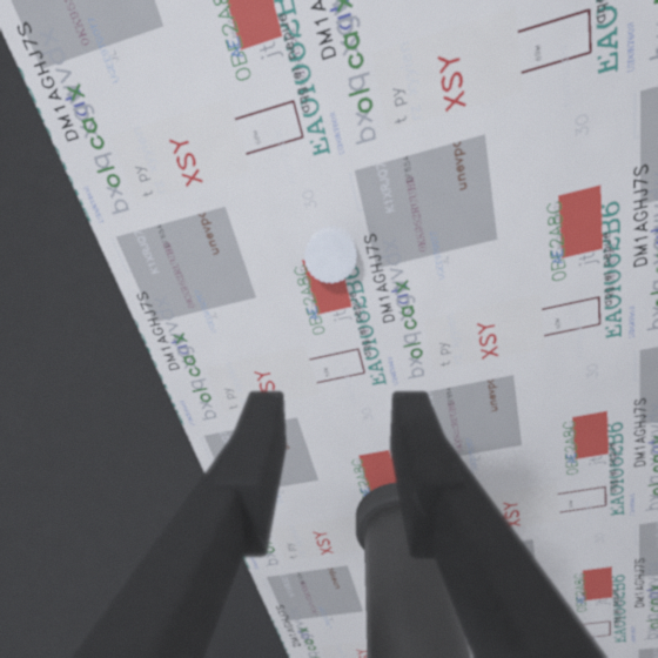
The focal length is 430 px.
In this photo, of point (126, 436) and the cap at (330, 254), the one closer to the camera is the cap at (330, 254).
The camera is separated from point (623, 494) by 39.9 cm.
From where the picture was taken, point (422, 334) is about 34.9 cm away.
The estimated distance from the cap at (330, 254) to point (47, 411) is 123.9 cm.
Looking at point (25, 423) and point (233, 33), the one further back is point (25, 423).
